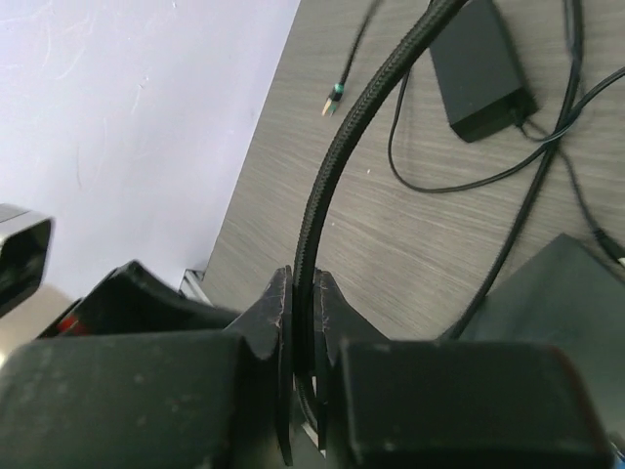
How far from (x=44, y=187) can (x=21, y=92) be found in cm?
13.1

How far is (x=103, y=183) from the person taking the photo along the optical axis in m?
0.599

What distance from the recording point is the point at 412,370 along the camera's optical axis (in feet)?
0.107

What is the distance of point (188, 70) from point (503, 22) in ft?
1.569

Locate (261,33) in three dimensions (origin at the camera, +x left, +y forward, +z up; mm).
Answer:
(90, 651, 343)

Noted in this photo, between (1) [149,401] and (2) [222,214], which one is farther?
(2) [222,214]

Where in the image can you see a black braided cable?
[337, 166]

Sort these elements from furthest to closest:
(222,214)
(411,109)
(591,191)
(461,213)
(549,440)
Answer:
(222,214) > (411,109) > (461,213) > (591,191) > (549,440)

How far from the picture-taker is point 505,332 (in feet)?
0.827

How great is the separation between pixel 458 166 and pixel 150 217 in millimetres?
523

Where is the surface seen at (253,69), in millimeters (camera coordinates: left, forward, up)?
(106, 664, 286)

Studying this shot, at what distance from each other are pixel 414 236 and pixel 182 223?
47.5cm

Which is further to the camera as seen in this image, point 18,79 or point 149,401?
point 18,79

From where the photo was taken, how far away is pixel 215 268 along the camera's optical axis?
0.655 meters

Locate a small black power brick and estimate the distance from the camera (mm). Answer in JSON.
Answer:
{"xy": [479, 68], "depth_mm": 288}

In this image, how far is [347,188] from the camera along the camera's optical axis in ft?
1.428

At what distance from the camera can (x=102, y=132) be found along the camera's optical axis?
0.574 metres

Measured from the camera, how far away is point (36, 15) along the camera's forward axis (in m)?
0.490

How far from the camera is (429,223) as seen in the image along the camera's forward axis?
1.128 ft
